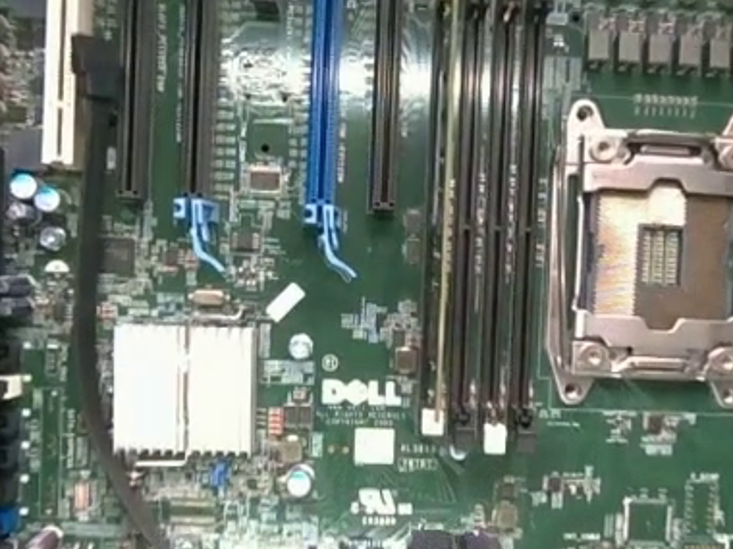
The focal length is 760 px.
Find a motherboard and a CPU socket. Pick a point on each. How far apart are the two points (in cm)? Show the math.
Motherboard: at (477, 247), depth ≈ 25.7 cm
CPU socket: at (662, 212), depth ≈ 25.9 cm
Difference across the image ≈ 6.5 cm
Depth difference = 25.9 - 25.7 = 0.2 cm
Straight-line distance = sqrt(difference across the image^2 + depth difference^2) = sqrt(6.5^2 + 0.2^2) = 6.5 cm
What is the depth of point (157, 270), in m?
0.252
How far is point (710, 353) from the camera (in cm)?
25.9
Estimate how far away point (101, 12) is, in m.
0.248
